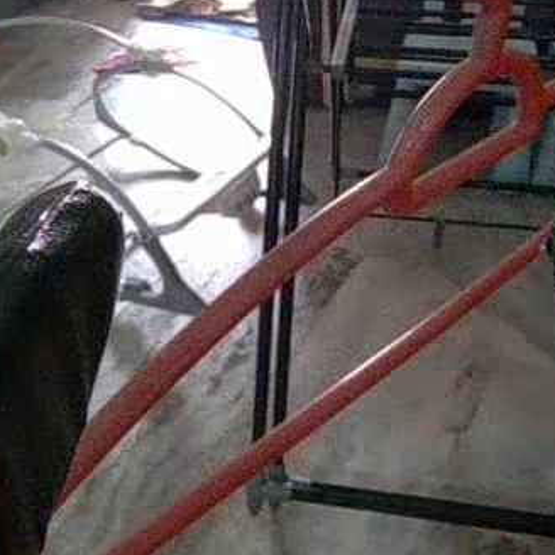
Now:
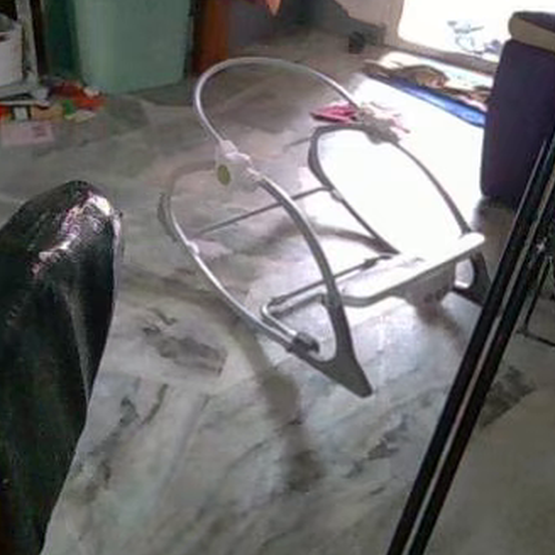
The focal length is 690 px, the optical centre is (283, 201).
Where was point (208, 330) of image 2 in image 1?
hidden
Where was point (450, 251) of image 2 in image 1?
[250, 157]
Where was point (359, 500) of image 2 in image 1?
[224, 409]
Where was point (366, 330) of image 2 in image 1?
[194, 257]
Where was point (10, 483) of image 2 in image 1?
on the gripper
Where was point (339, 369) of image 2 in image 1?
[176, 300]
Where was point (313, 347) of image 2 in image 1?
[145, 288]
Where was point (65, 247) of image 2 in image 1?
on the gripper
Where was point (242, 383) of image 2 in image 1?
hidden
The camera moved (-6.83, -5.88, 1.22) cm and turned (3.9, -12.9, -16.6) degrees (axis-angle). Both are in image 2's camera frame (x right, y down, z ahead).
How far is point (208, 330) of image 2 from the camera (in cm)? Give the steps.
Match in image 1: hidden, so can't triangulate
Estimated depth ≈ 125.8 cm
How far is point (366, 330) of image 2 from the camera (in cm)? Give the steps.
Match in image 1: (194, 257)
Lens distortion: small
Without the rotation = (194, 257) rotated by (-3.9, 12.9, 16.6) degrees = (329, 298)
Parallax in x = 329 - 366 = -37 px
Pixels from centre = 329 - 283 = 46 px
Depth = (focal length × move right - pixels from centre × move ahead) / parallax = (690 × (-6.83) - 46 × 1.22) / (-37) = (-4712.7 - 56.12) / (-37) = -4768.82 / (-37) = 128.9 cm
